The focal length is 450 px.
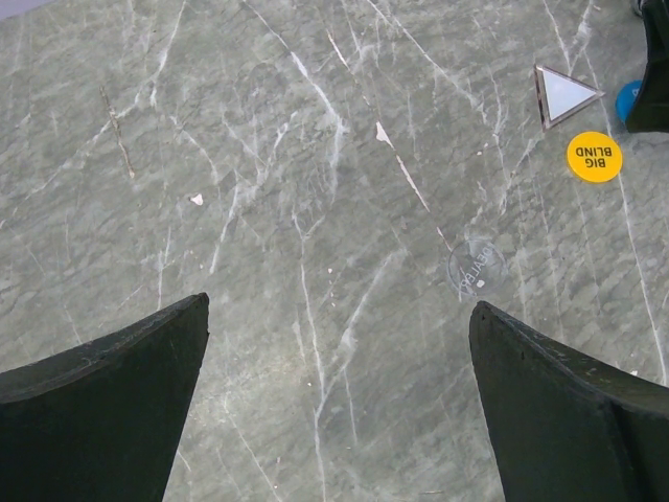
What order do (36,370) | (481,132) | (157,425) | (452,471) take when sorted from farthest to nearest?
(481,132) → (452,471) → (157,425) → (36,370)

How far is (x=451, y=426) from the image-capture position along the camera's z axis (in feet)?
1.156

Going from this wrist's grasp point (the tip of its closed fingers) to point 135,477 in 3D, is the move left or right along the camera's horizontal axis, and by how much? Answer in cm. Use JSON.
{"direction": "left", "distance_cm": 4.5}

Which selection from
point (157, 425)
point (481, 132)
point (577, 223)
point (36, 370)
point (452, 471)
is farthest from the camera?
point (481, 132)

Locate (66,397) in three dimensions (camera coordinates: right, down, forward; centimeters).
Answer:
(-4.5, 2.5, 7.7)

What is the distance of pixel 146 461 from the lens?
107 millimetres

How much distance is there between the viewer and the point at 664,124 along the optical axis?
34.2cm

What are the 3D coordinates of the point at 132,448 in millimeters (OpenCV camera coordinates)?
(-44, 43, 99)

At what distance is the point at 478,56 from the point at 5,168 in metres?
0.460

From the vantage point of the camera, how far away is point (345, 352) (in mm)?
371

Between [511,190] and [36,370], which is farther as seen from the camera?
[511,190]

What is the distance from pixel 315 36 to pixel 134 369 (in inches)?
16.69

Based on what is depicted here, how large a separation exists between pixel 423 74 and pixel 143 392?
40.7cm

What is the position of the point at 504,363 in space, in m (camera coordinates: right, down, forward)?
(0.044, 0.029, 0.113)

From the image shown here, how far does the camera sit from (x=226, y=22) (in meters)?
0.458

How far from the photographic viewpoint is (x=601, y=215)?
15.26 inches

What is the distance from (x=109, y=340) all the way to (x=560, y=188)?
1.296ft

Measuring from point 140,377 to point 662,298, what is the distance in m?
0.417

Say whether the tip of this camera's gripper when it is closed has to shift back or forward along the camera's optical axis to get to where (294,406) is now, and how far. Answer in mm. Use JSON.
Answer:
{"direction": "forward", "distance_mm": 214}

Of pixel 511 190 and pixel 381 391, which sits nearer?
pixel 381 391

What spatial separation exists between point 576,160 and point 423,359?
0.227 metres

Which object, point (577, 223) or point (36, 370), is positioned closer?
point (36, 370)

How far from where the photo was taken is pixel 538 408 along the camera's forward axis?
92 millimetres

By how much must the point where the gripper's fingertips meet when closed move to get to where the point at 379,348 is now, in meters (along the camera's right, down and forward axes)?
(0.037, 0.062, 0.221)

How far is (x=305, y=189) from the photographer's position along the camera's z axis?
0.409 meters

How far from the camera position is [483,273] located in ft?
1.244

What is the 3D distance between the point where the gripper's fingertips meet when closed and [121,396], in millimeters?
72
